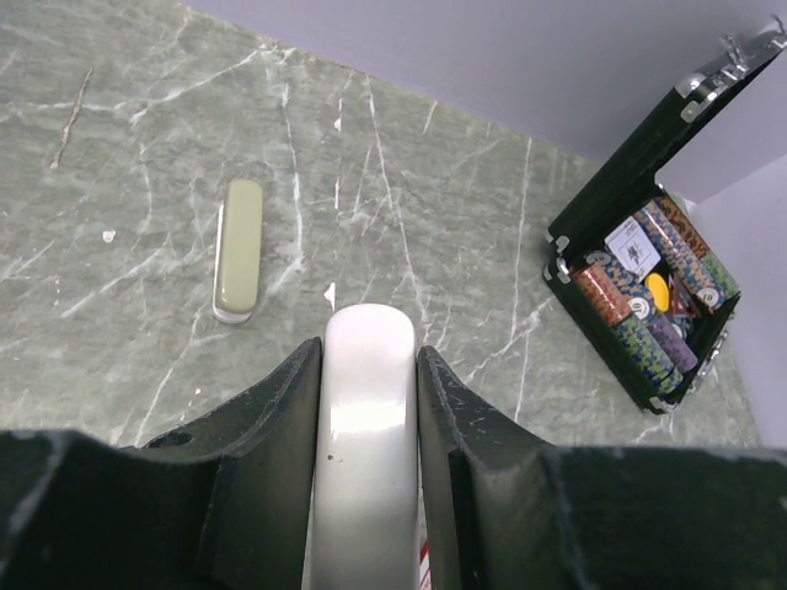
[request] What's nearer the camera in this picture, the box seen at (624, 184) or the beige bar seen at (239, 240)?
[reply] That's the beige bar.
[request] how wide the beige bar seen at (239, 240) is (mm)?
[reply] I'd estimate 31 mm.
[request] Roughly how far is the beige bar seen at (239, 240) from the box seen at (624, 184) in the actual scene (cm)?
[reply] About 34.5 cm.
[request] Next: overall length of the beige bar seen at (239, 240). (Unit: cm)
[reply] Around 11.0 cm long.
